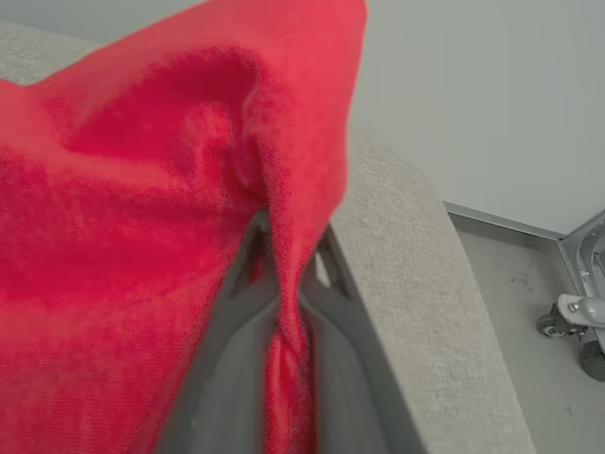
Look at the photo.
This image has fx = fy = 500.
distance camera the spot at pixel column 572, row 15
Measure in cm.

It's about 51.1 centimeters away.

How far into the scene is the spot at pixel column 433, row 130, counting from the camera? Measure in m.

I'd estimate 0.643 meters.

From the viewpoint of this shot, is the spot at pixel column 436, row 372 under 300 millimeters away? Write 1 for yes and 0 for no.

1

